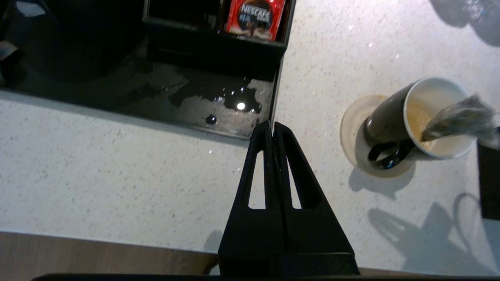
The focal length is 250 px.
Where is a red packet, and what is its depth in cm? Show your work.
Position in the image: (254, 18)
Edges: (229, 11), (280, 20)
Size in pixels = sqrt((280 - 229)^2 + (20 - 11)^2) = 52 px
Real size ≈ 6.4 cm
Distance = focal length * real size / size in pixels = 250 * 6.4 / 52 = 30.8 cm
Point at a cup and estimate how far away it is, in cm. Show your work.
Position in the image: (398, 120)
Edges: (411, 84), (423, 159)
Size in pixels = sqrt((423 - 411)^2 + (159 - 84)^2) = 76 px
Real size ≈ 8.2 cm
Distance = focal length * real size / size in pixels = 250 * 8.2 / 76 = 27.0 cm
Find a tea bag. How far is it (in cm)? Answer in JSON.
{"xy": [466, 118], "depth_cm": 22.2}
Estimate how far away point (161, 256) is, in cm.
108.0
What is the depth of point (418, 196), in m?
0.356
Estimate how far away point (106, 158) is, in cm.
30.8
